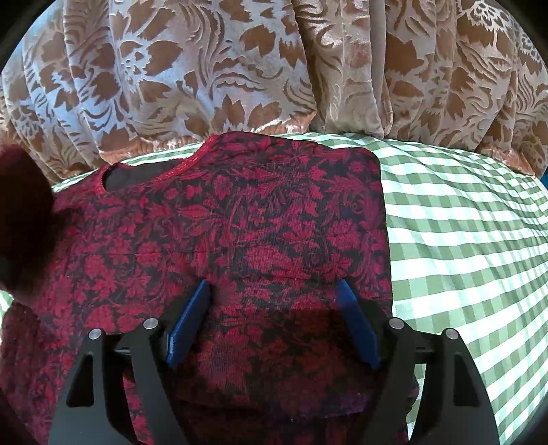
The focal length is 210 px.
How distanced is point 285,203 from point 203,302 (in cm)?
7.1

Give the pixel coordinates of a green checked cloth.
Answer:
[462,240]

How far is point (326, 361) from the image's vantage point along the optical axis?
0.080m

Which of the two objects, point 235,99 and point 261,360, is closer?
point 261,360

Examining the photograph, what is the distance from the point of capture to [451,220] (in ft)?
0.483

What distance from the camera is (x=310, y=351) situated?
8.4 centimetres

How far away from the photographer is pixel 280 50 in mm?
179

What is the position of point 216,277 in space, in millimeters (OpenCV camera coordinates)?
(-32, 27, 111)

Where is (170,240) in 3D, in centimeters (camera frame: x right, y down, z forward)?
(-6.5, 0.7, 12.1)

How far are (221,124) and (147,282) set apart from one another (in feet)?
0.818

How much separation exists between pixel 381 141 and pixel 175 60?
27.4 centimetres

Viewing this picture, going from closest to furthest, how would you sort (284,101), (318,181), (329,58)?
(318,181) < (329,58) < (284,101)

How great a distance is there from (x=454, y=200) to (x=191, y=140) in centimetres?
36.0

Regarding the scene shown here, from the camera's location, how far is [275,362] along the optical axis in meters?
0.080

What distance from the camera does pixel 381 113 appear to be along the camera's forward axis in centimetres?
20.8

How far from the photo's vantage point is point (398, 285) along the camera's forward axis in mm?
120

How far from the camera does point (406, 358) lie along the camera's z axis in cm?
4.8

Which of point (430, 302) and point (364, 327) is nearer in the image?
point (364, 327)
